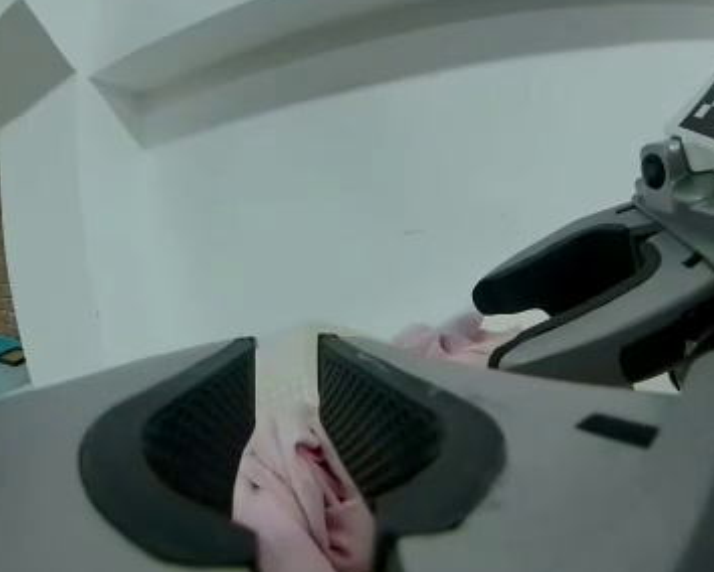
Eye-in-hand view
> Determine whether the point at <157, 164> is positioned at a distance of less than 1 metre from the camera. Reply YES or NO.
YES
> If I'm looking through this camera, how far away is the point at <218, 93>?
approx. 0.492 metres
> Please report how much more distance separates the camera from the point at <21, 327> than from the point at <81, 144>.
approx. 0.128 metres
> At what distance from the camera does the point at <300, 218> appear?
approx. 0.557 metres
